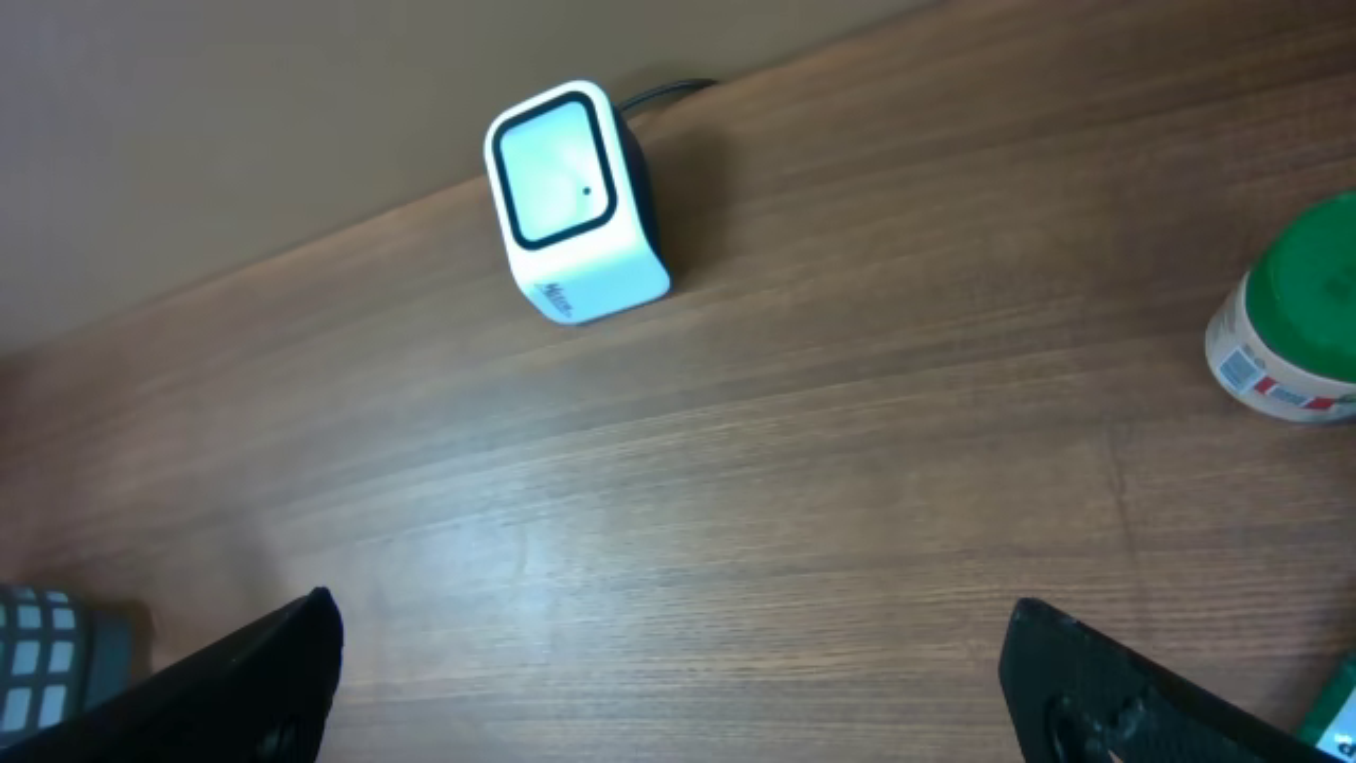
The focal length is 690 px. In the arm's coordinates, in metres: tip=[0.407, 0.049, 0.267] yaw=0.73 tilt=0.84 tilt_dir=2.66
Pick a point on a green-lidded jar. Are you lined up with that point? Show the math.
Green-lidded jar: at (1282, 327)
Spot straight below the gripper: (880, 627)
Gap right in the image ≈ 0.158 m
Gap up in the image ≈ 0.103 m
Image right, in the arm's axes = (cos(yaw), sin(yaw)) = (cos(0.73), sin(0.73)) = (0.745, 0.667)
Image up, in the arm's axes = (-sin(yaw), cos(yaw)) = (-0.667, 0.745)
Move = gap right * image right + gap up * image up = 0.158 * (0.745, 0.667) + 0.103 * (-0.667, 0.745) = (0.049, 0.182) m
Goal = tip + move = (0.407, 0.049) + (0.049, 0.182) = (0.456, 0.231) m
Distance to move = sqrt(0.049^2 + 0.182^2) = 0.188 m
Lined up (within 0.02 m)? 0.188 >= 0.02, so no
